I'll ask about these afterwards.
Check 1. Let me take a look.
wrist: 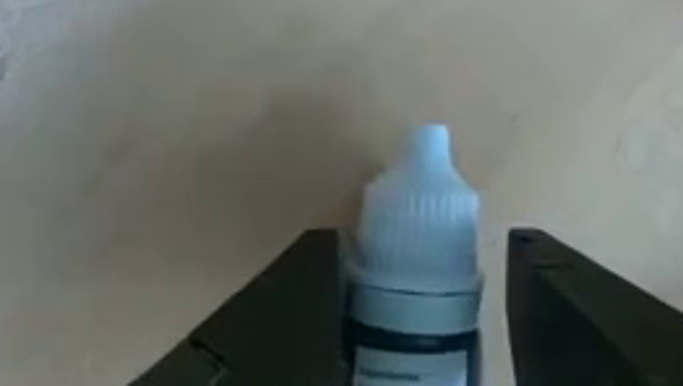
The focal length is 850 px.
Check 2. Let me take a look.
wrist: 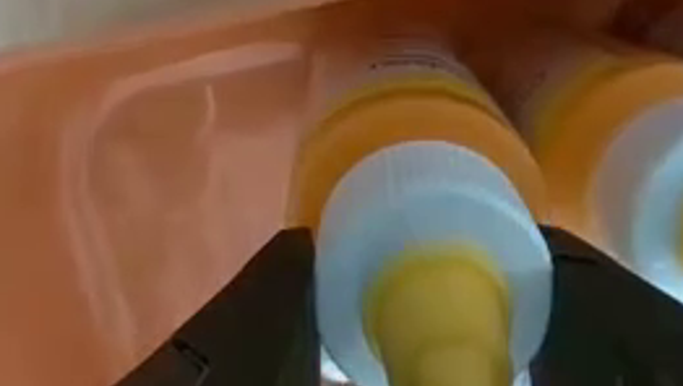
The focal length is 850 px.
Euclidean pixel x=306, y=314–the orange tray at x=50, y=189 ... 13.1 cm
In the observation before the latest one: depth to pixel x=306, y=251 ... 9.9 cm
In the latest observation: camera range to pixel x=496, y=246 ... 9.2 cm
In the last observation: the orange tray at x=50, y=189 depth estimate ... 19.8 cm
